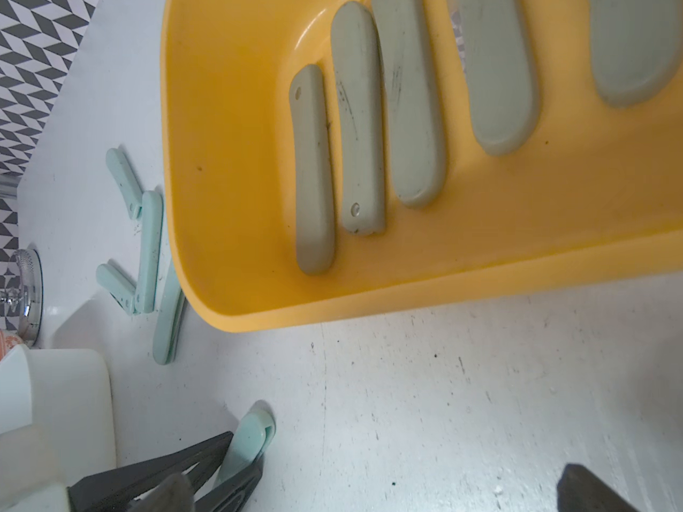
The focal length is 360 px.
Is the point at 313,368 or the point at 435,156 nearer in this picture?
the point at 435,156

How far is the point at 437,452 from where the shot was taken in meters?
0.136

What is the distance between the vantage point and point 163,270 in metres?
0.290

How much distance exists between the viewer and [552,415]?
11.2cm

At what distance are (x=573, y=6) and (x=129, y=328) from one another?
0.352m

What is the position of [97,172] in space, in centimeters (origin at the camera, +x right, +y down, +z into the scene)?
(-26.4, -8.3, 39.1)

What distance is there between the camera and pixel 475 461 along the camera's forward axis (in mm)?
126

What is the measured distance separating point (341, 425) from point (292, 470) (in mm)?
43

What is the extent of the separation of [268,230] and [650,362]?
0.159 metres

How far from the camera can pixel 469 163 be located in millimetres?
140

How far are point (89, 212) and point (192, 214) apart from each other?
32.0 cm

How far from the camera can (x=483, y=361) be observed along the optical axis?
128mm

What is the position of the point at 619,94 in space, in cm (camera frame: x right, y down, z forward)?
(8.1, -4.4, 10.9)

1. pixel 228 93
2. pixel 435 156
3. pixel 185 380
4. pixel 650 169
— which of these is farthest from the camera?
pixel 185 380

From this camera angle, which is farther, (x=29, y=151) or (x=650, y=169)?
(x=29, y=151)

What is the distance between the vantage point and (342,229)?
0.582 ft

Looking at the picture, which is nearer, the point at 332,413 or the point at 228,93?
the point at 332,413

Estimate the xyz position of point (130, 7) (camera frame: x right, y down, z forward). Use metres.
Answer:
(-0.205, -0.224, 0.363)

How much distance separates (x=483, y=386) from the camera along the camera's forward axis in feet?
0.416

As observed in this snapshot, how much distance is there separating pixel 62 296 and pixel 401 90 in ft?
1.567

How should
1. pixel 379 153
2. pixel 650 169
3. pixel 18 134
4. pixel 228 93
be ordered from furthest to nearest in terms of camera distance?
pixel 18 134 → pixel 228 93 → pixel 379 153 → pixel 650 169

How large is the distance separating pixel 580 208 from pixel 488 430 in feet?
0.249

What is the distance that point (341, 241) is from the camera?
0.177 metres
